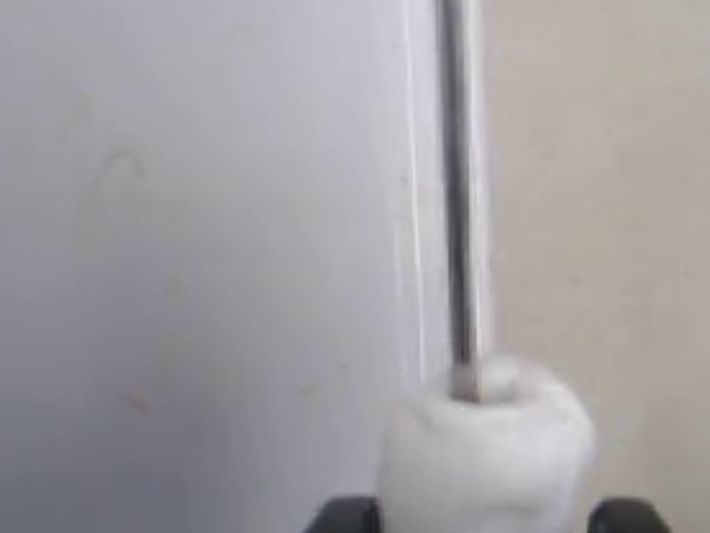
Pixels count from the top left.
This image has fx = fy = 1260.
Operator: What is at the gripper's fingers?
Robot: A rounded, soft-looking white object is between the gripper's fingers.
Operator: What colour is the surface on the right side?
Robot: The surface on the right is beige.
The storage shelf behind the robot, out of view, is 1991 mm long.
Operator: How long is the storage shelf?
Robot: 1991 mm
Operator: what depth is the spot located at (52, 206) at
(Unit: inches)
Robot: 7.2 in
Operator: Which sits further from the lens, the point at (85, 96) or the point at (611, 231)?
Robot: the point at (611, 231)
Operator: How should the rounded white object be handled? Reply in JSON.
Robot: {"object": "rounded white object", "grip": "gentle", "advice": "Squeeze lightly and move slowly, as it looks soft."}
